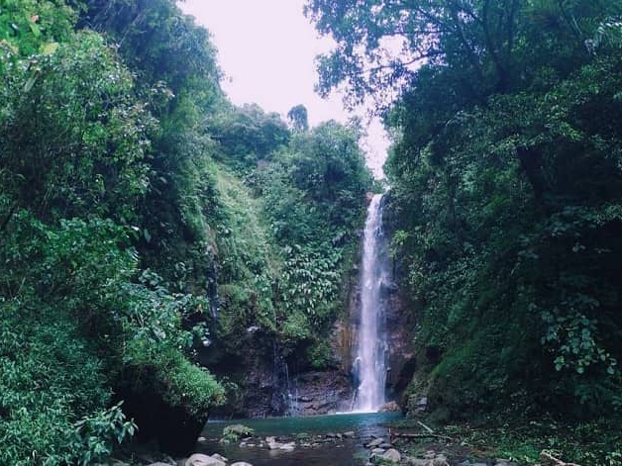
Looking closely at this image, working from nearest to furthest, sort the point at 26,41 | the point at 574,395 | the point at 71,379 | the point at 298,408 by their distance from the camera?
the point at 26,41 → the point at 71,379 → the point at 574,395 → the point at 298,408

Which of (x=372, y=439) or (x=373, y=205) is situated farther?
(x=373, y=205)

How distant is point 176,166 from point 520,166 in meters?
7.91

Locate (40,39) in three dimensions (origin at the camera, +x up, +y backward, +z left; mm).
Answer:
(2447, -6268, 3405)

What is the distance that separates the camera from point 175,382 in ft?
23.6

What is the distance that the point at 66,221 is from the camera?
6.15 metres

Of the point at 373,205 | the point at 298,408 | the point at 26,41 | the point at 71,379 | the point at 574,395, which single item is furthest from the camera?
the point at 373,205

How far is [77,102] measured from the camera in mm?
6588

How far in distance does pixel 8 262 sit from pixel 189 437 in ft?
12.5

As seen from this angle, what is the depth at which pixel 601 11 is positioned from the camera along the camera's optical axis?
7.54 m

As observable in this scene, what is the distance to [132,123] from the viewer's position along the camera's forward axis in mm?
8037

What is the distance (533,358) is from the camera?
7.83 metres

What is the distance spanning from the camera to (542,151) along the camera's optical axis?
26.0 feet

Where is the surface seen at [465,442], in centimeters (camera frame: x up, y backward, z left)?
(-330, -747, -242)

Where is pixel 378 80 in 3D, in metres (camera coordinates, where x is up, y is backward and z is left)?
(3.28, -10.31, -1.47)

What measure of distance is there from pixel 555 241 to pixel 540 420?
2.75 m

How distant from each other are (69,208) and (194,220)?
6332mm

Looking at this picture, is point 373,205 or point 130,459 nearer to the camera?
point 130,459

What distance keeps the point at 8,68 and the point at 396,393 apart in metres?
14.7

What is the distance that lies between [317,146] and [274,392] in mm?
11685

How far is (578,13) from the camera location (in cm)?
785

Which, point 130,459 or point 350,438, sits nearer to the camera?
point 130,459

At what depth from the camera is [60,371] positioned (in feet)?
17.8
